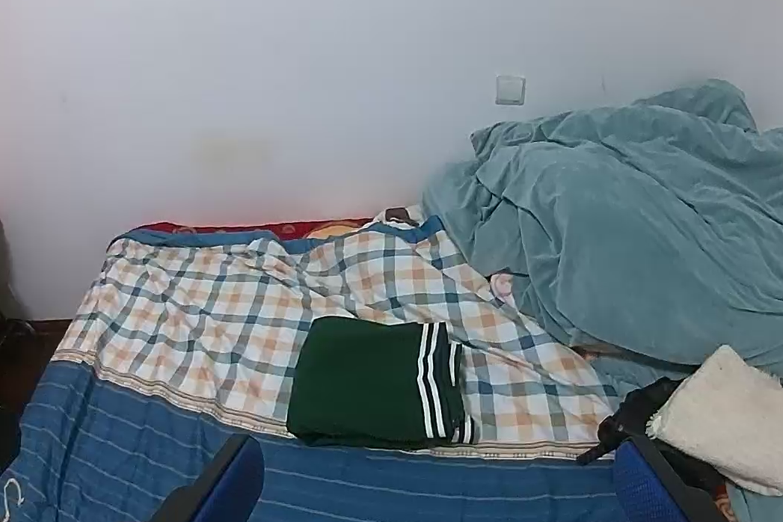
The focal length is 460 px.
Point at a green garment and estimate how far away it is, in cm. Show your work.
Location: (372, 385)
Endpoints: (293, 378), (459, 387)
Span in pixels = √((459 - 293)² + (387 - 378)²) = 166 px
True span ≈ 38.4 cm
Depth = focal length · true span / span in pixels = 460 · 38.4 / 166 = 106.4 cm
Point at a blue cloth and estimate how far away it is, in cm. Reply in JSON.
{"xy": [655, 226], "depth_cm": 99.7}
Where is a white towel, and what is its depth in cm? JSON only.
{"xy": [730, 416], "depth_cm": 81.7}
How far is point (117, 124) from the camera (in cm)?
120.8
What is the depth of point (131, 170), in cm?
132.9
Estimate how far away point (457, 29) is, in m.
1.186
